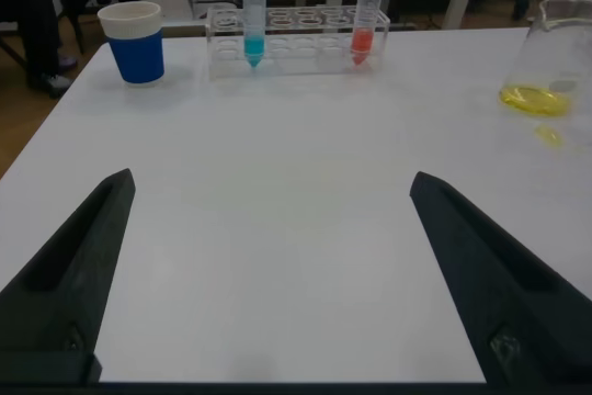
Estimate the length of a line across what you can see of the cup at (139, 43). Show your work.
Physical size ≈ 6.5 cm
Edge pixels: (109, 45), (162, 42)
Size in pixels = √((162 - 109)² + (45 - 42)²) = 53 px
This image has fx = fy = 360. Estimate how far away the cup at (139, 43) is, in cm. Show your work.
Depth = focal length · physical size / size in pixels = 360 · 6.5 / 53 = 44.2 cm
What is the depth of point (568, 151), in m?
0.359
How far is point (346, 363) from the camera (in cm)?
21.6
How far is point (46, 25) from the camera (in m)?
1.845
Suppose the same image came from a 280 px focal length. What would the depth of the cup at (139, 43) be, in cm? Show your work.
Depth = focal length · physical size / size in pixels = 280 · 6.5 / 53 = 34.3 cm
